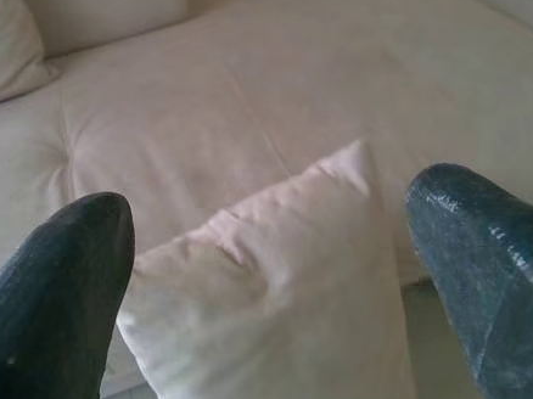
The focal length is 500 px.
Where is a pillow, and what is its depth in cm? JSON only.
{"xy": [263, 320], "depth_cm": 40.5}
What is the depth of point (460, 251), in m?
0.081
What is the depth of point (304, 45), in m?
0.894
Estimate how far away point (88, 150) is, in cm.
74.5
